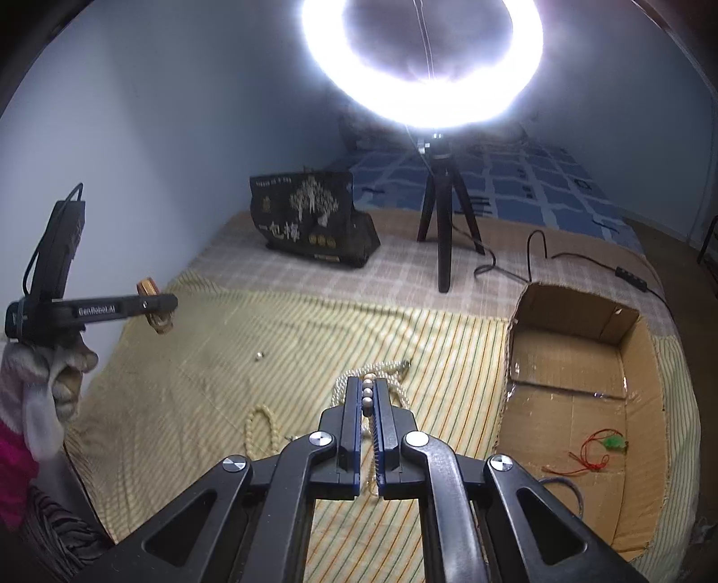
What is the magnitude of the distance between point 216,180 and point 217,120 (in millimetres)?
165

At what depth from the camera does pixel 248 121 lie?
58.4cm

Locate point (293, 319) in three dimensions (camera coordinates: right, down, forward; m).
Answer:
(-0.090, 0.011, 0.360)

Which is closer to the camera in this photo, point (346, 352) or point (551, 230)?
point (346, 352)

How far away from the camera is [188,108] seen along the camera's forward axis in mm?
411

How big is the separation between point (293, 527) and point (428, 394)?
0.776 feet

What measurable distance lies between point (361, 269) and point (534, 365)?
0.277 meters

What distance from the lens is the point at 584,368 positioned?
0.735 ft

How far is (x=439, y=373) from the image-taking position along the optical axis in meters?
0.271

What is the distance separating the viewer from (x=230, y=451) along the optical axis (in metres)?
0.244

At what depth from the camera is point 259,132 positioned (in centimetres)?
63.0

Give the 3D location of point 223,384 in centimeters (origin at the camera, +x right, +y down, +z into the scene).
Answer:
(-17.2, 9.1, 30.6)

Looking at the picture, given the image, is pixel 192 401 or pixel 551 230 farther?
pixel 551 230

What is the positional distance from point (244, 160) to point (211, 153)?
11.6cm

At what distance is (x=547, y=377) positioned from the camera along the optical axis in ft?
0.760

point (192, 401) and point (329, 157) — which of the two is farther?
point (329, 157)

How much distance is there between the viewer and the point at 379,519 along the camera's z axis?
7.18 inches
